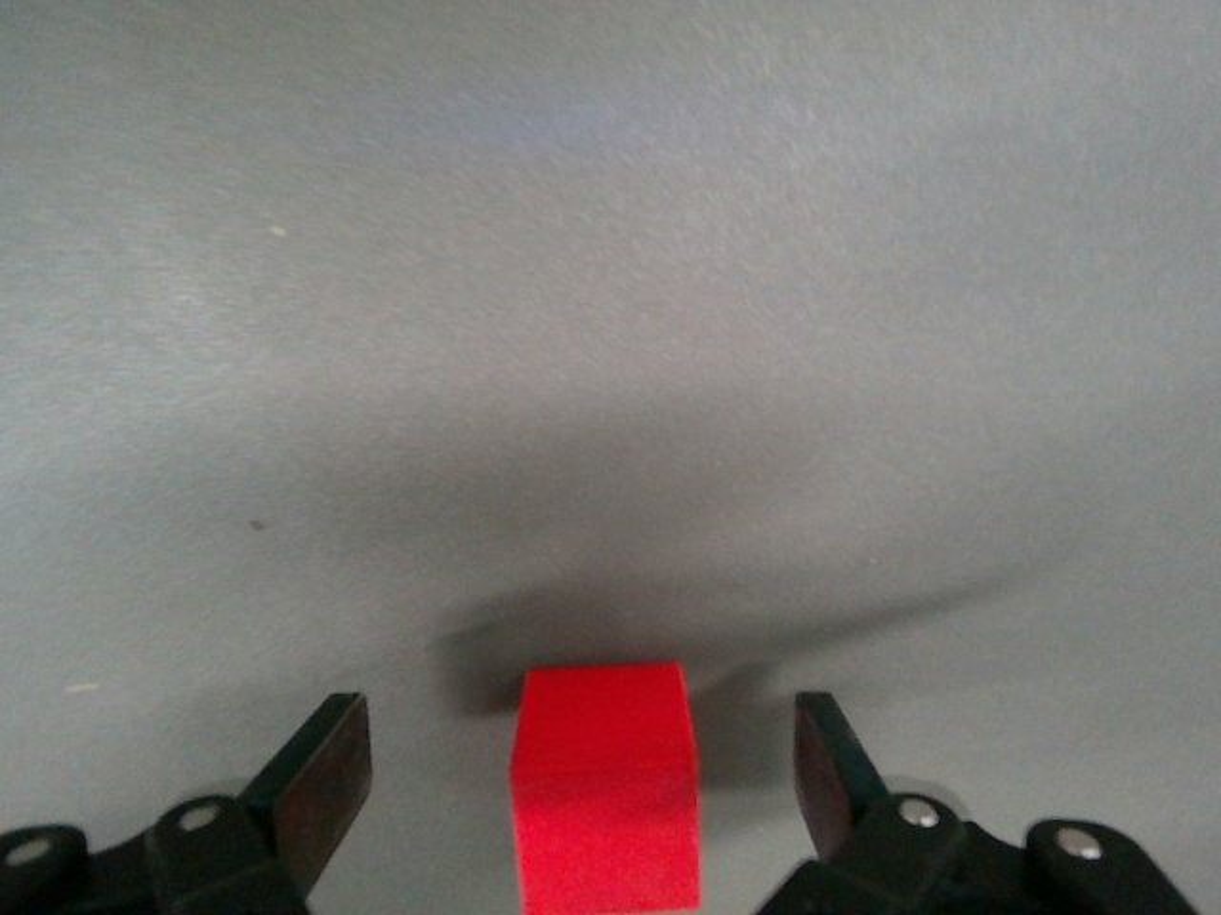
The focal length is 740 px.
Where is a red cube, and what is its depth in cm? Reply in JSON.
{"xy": [603, 782], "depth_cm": 12.4}
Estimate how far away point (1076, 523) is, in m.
0.156
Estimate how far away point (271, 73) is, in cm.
13.2
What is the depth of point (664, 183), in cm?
13.8
